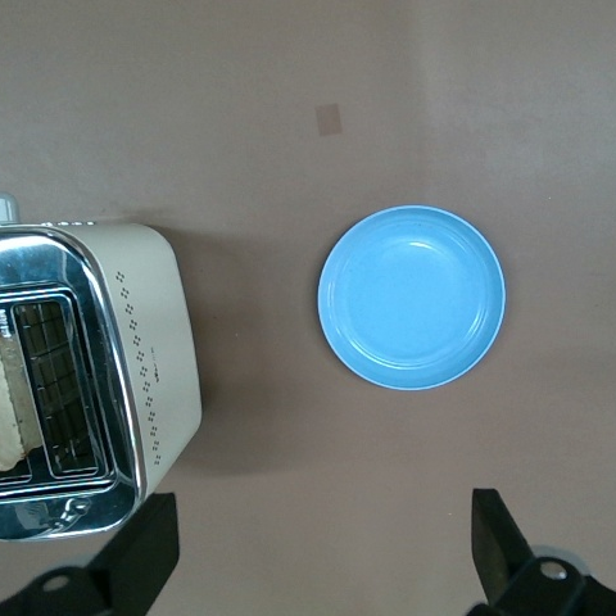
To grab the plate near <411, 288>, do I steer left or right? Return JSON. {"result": "right"}
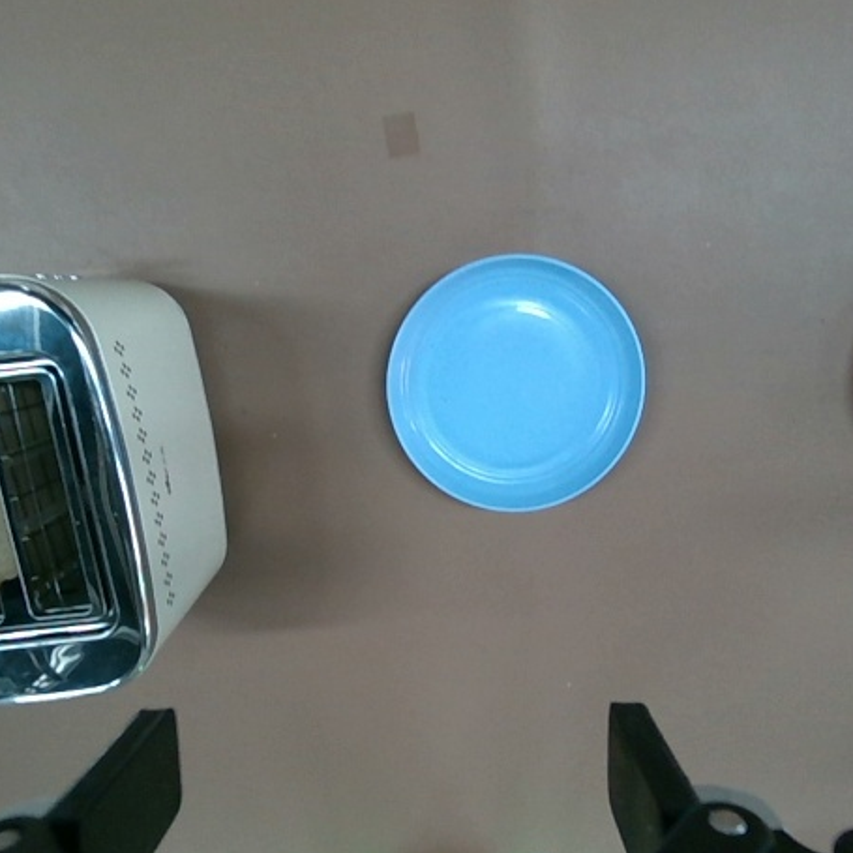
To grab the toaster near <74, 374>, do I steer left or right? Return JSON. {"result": "left"}
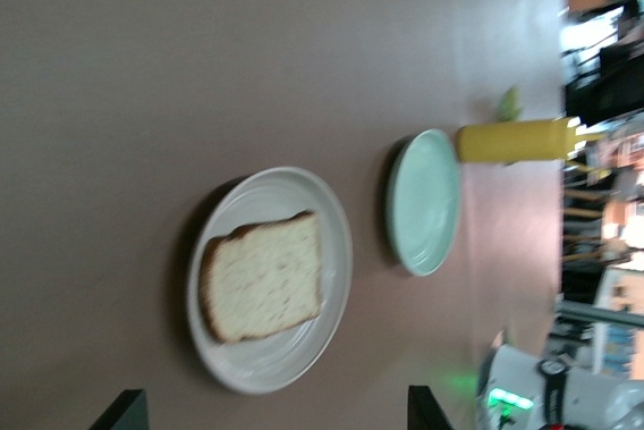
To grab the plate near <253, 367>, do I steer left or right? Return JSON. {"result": "left"}
